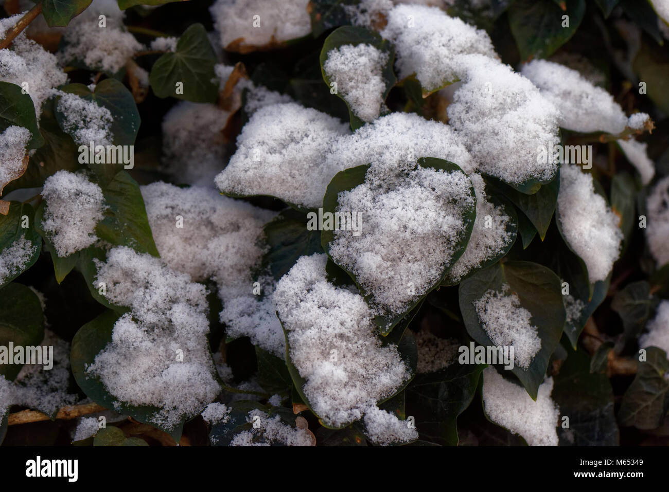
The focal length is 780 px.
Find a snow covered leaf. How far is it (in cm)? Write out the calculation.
Location: (407, 280)
Opposite edges: (364, 293), (447, 161)
Size in pixels = √((447 − 364)² + (293 − 161)²) = 156 px
Actual size ≈ 5.8 cm
Depth = focal length × actual size ÷ size in pixels = 780 × 5.8 ÷ 156 = 29.0 cm
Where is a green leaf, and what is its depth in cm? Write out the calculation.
Location: (359, 178)
Opposite edges: (356, 166), (432, 289)
Size in pixels = √((432 − 356)² + (289 − 166)²) = 145 px
Actual size ≈ 5.5 cm
Depth = focal length × actual size ÷ size in pixels = 780 × 5.5 ÷ 145 = 29.6 cm
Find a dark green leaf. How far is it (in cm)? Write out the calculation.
Location: (531, 298)
Opposite edges: (495, 265), (547, 365)
Size in pixels = √((547 − 495)² + (365 − 265)²) = 113 px
Actual size ≈ 4.6 cm
Depth = focal length × actual size ÷ size in pixels = 780 × 4.6 ÷ 113 = 31.8 cm
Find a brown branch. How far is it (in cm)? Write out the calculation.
Location: (59, 416)
Opposite edges: (7, 420), (106, 408)
Size in pixels = √((106 − 7)² + (420 − 408)²) = 100 px
Actual size ≈ 4.1 cm
Depth = focal length × actual size ÷ size in pixels = 780 × 4.1 ÷ 100 = 32.0 cm
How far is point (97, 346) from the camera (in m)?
0.315
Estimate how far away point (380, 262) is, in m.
0.288
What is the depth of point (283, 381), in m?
0.313
